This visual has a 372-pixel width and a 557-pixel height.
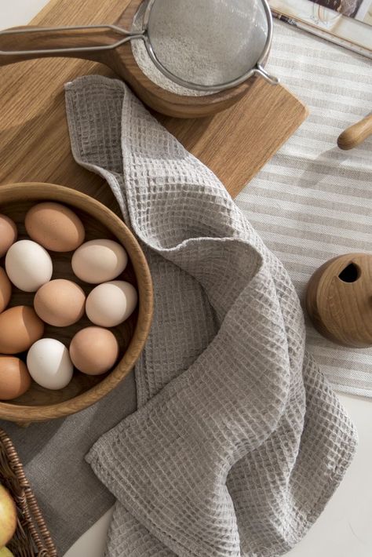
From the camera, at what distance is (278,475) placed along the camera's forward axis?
689mm

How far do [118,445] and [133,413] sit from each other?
0.04 meters

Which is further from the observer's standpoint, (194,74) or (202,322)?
(202,322)

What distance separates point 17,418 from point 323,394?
1.18ft

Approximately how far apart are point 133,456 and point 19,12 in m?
0.54

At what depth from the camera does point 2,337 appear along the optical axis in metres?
0.58

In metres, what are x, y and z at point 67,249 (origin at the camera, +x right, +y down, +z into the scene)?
(-0.12, -0.03, 0.61)

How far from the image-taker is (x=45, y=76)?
66cm

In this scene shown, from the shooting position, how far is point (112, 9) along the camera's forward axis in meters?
0.67

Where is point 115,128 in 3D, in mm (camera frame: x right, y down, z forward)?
(-78, -166, 649)

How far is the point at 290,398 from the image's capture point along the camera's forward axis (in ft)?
2.25

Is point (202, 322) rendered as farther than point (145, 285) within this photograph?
Yes

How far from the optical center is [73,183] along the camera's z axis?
2.16ft

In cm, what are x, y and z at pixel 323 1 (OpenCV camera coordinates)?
(18, -35, 75)

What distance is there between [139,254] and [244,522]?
14.3 inches

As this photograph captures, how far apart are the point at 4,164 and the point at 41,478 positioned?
14.4 inches

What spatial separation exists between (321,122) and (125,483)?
1.67ft

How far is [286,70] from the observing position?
0.75 metres

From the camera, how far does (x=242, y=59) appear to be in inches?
22.7

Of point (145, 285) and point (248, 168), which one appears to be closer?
point (145, 285)

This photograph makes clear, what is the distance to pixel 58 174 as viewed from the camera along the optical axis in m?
0.66
